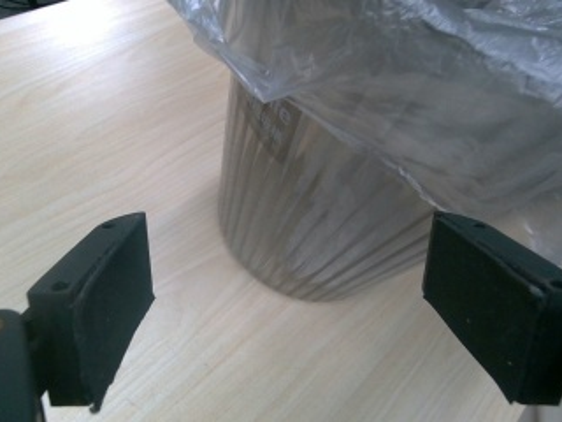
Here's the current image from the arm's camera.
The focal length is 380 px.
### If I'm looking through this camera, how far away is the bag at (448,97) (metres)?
Roughly 0.106m from the viewpoint.

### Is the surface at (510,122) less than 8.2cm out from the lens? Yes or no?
No.

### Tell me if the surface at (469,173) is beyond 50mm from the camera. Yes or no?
Yes.

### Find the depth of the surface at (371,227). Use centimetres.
Looks like 19.1cm.

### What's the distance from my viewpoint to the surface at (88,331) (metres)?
About 0.065m from the camera.

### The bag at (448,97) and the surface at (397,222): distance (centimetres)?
About 8.4cm, straight-line.

